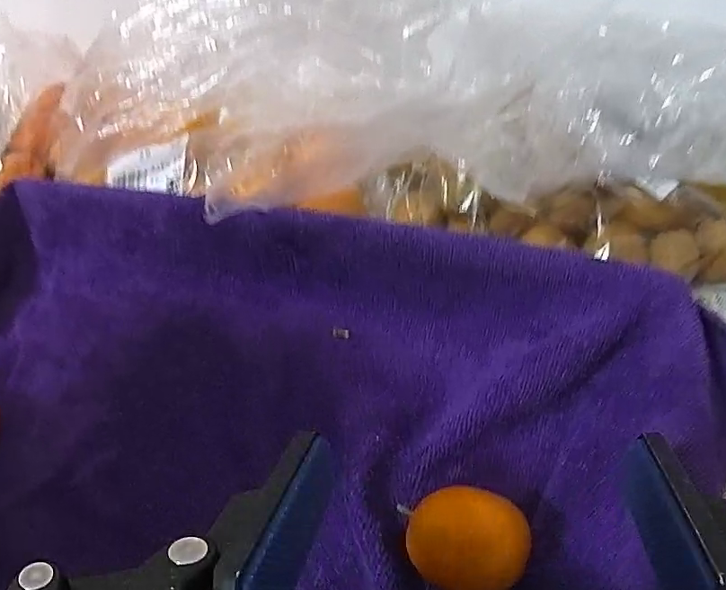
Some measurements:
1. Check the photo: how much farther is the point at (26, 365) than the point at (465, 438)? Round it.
about 5 cm
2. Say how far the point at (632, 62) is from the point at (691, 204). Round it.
about 8 cm
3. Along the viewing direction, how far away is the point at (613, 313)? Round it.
about 17 cm
